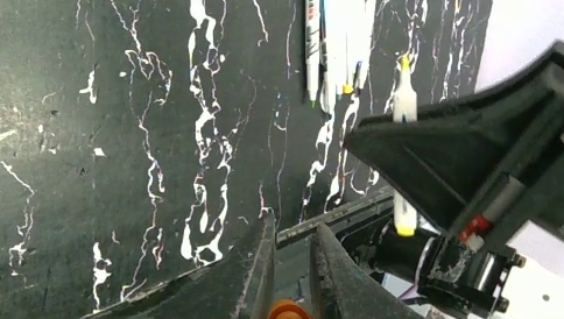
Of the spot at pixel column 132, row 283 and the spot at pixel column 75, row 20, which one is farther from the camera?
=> the spot at pixel column 132, row 283
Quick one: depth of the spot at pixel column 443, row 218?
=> 26.9 cm
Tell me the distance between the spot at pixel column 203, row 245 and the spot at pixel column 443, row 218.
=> 16.6 cm
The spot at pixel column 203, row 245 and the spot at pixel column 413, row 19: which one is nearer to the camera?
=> the spot at pixel column 203, row 245
